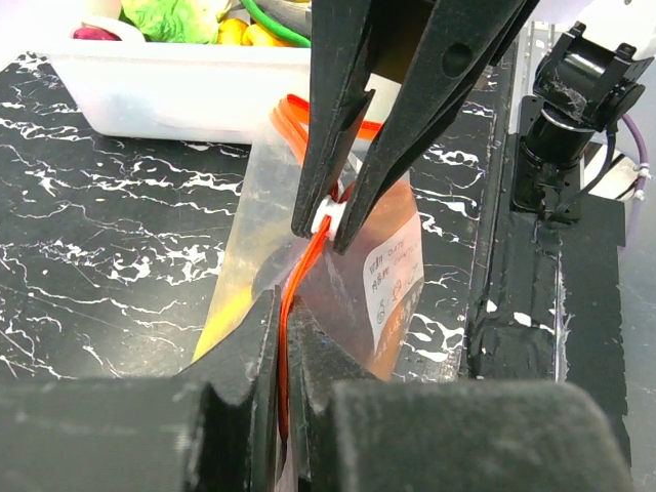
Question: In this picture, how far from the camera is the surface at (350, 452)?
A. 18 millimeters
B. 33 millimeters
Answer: B

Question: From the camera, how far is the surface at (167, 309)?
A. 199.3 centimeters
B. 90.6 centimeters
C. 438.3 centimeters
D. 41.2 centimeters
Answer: D

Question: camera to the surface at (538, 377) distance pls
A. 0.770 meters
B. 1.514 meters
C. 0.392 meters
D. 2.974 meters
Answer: C

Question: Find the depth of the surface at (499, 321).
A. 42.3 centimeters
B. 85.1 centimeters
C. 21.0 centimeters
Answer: A

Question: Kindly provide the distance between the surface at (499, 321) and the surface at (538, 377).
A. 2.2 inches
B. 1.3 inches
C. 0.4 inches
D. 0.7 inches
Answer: A

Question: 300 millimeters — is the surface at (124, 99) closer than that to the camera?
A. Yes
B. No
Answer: B

